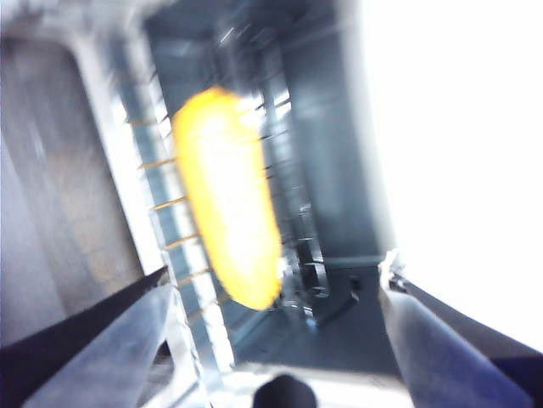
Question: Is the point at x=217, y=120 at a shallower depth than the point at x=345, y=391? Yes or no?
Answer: no

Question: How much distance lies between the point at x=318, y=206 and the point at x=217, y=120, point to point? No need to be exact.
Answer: 8 inches

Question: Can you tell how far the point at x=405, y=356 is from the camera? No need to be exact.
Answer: 3 inches

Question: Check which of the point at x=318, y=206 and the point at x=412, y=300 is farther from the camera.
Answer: the point at x=318, y=206

